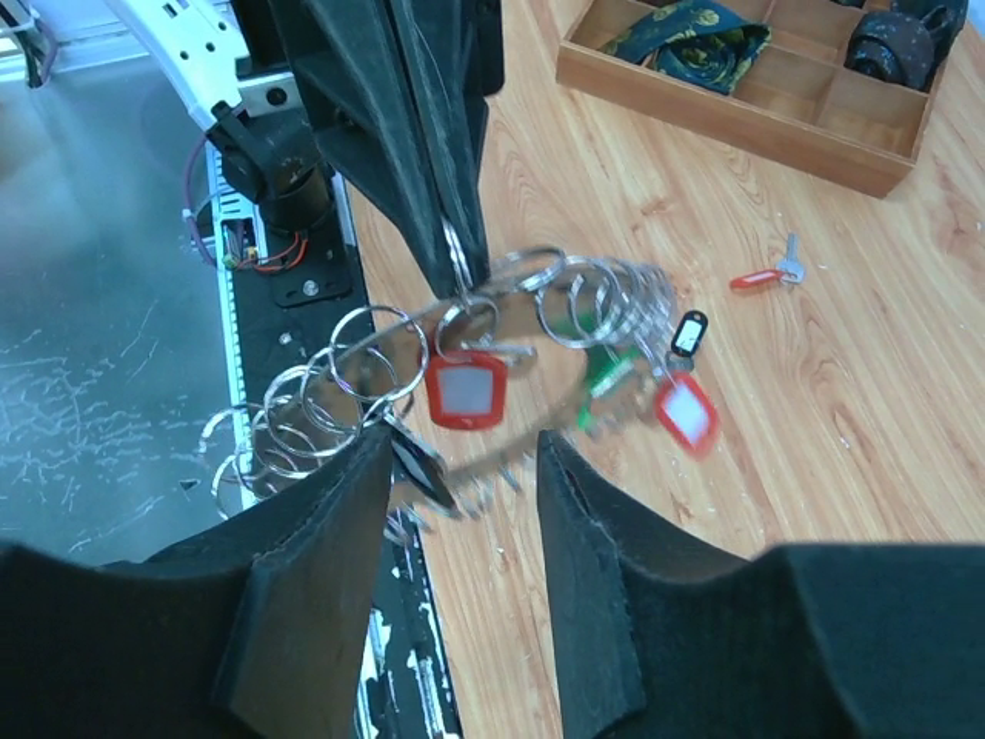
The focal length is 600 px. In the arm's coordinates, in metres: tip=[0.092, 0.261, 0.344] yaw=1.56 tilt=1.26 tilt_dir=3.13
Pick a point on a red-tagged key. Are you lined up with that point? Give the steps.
Red-tagged key: pixel (467, 384)
Spot straight below the gripper: (478, 559)
Error right in the image: about 0.002 m
Error up in the image: about 0.012 m
Image right, in the arm's axes = (cos(yaw), sin(yaw)) = (cos(1.56), sin(1.56)) = (0.011, 1.000)
Image up, in the arm's axes = (-sin(yaw), cos(yaw)) = (-1.000, 0.011)
Move = error right * image right + error up * image up = 0.002 * (0.011, 1.000) + 0.012 * (-1.000, 0.011) = (-0.012, 0.002) m
Target = tip + move = (0.092, 0.261) + (-0.012, 0.002) = (0.080, 0.263) m
Length of the move = sqrt((-0.012)^2 + 0.002^2) = 0.012 m
Lined up (within 0.02 m)? 0.012 < 0.02, so yes
